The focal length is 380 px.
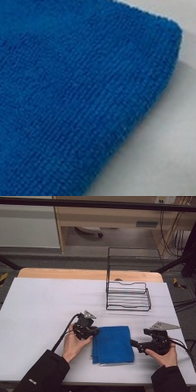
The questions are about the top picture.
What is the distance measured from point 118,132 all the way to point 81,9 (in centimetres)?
6.6

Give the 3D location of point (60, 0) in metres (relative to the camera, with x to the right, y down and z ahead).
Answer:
(-0.018, -0.047, 0.184)

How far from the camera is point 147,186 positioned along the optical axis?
0.139 m

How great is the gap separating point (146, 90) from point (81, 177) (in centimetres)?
4.2

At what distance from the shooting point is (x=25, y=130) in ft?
0.486

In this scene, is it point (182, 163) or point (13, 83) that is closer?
point (182, 163)

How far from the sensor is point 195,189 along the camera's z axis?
13.5 centimetres

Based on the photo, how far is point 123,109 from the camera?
0.147m

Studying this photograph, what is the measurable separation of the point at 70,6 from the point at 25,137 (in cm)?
7.0

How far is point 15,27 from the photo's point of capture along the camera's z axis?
181 mm

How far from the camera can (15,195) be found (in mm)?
133

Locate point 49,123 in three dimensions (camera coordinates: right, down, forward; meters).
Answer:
(-0.019, 0.010, 0.147)

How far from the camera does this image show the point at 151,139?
0.149 metres

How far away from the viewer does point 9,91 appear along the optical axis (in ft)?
0.526

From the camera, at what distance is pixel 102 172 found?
0.146 metres

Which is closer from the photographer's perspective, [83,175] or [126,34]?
[83,175]

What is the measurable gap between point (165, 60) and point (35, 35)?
6.0cm

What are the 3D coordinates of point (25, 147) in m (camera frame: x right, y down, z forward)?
(-0.027, 0.019, 0.144)

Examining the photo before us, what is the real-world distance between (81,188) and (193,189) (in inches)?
1.56

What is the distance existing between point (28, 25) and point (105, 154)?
0.076m
